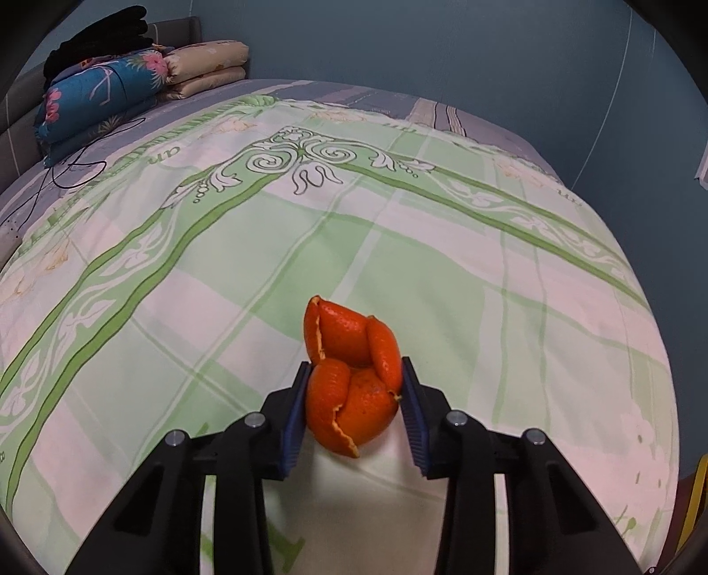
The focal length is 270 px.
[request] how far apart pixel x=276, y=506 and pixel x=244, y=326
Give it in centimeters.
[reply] About 10.5 centimetres apart.
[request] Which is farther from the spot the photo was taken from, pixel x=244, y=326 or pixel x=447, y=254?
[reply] Pixel x=447, y=254 is the farther one.
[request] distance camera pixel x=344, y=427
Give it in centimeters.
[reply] Roughly 9.2 centimetres from the viewpoint.
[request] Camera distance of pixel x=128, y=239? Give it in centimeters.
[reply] It's 19.0 centimetres away.
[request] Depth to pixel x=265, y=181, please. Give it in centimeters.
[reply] Somewhere near 26.1 centimetres.
